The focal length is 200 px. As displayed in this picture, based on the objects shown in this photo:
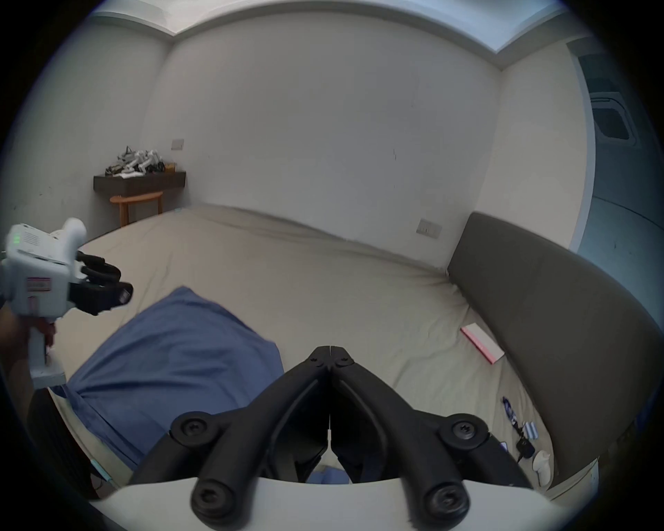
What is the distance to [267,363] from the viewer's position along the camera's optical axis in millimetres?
381

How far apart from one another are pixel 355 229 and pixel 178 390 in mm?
1266

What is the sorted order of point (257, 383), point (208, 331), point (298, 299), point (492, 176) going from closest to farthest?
point (257, 383) < point (208, 331) < point (298, 299) < point (492, 176)

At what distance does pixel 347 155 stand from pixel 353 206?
13.66 inches

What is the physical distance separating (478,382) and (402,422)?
659mm

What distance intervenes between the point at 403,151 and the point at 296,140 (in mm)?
706

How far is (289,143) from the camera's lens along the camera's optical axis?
1.136m

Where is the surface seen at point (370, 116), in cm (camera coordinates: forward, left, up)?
(100.9, -24.9, 96.0)

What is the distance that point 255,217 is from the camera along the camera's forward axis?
125.8 cm

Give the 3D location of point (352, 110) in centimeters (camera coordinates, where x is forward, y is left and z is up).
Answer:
(100.5, -13.0, 100.2)

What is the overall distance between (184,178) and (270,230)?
3.541 ft

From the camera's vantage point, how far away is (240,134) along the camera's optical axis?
1127mm

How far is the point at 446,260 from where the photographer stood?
1.319 metres

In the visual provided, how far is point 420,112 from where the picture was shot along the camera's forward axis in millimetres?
945

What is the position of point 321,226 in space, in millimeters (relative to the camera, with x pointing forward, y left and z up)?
(1345, 77, 270)

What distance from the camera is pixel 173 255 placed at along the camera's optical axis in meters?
0.619

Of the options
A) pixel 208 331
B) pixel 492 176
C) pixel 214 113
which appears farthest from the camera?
pixel 214 113

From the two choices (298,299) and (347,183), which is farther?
(347,183)

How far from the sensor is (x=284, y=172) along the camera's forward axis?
4.004 ft

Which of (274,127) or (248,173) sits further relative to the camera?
(248,173)

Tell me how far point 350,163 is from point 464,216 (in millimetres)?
884

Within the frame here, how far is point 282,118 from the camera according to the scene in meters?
1.066

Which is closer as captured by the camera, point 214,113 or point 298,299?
point 298,299
